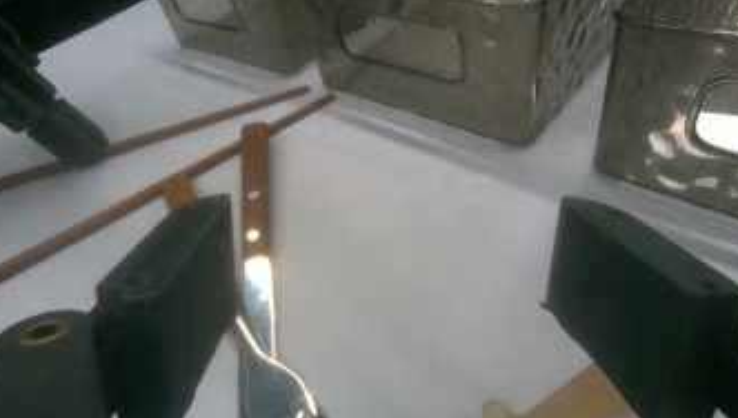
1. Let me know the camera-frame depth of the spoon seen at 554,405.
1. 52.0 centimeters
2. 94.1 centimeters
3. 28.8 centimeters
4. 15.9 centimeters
4.
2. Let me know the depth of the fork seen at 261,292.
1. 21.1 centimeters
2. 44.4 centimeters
1.
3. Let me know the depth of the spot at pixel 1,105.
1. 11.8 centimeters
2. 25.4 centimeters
2.
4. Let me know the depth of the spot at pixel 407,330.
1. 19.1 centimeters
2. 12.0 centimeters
1.
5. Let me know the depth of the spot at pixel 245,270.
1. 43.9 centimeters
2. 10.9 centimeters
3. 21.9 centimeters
3.
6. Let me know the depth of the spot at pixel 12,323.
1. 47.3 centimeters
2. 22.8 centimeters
2.
